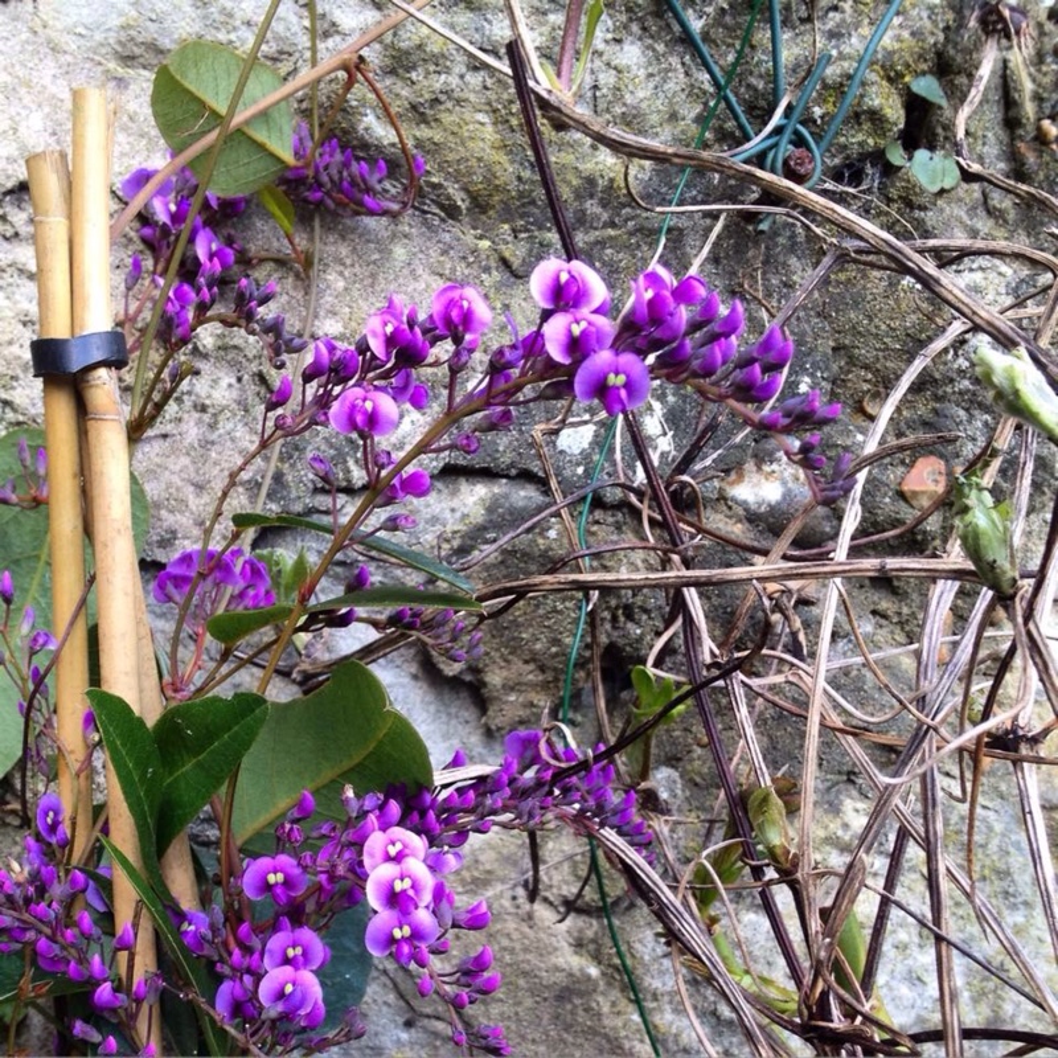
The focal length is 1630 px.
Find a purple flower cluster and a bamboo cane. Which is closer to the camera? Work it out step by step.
Purple flower cluster: at (556, 365), depth ≈ 25.3 cm
Bamboo cane: at (111, 499), depth ≈ 27.8 cm
Comparison: 25.3 < 27.8
Closer to the camera: purple flower cluster
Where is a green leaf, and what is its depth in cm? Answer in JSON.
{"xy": [364, 542], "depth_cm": 28.6}
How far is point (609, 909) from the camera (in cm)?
36.1
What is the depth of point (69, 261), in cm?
28.8
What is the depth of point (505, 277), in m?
0.376
